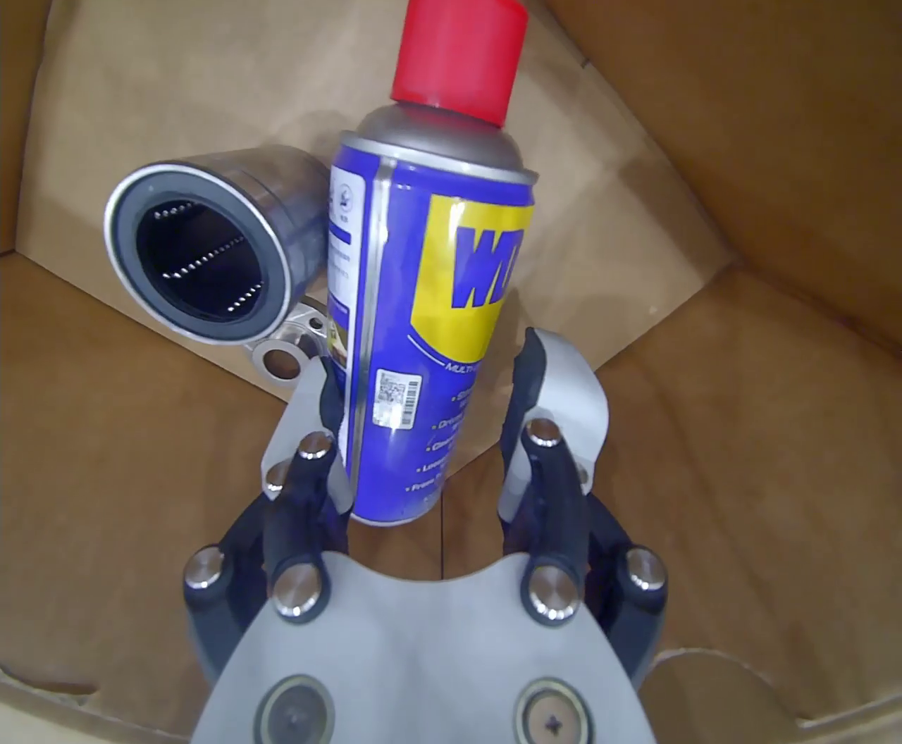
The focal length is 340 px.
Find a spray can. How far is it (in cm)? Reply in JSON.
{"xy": [430, 192], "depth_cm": 7.6}
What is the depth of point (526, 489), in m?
0.079
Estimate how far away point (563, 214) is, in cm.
14.2
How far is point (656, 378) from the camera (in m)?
0.156
